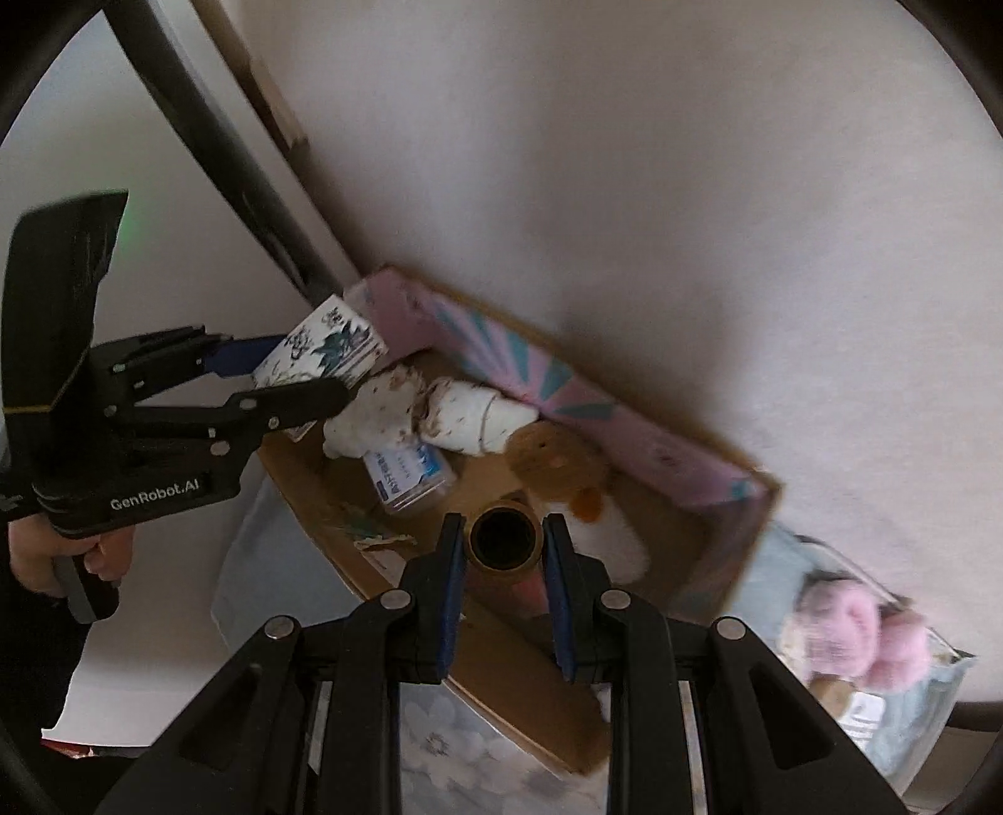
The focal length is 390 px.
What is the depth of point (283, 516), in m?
0.320
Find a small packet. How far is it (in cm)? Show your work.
Position in the image: (408, 474)
Endpoints: (400, 448), (427, 507)
Size in the image = √((427 − 400)² + (507 − 448)²) = 65 px
Real size ≈ 4.6 cm
Distance from the camera = focal length × real size ÷ size in the image = 390 × 4.6 ÷ 65 = 27.6 cm
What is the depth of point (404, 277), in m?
0.271
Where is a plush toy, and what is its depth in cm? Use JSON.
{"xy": [563, 477], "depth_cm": 23.6}
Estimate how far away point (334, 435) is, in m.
0.267
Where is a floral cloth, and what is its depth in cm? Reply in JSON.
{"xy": [439, 746], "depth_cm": 20.0}
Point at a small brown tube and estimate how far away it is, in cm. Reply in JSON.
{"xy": [505, 538], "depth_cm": 12.6}
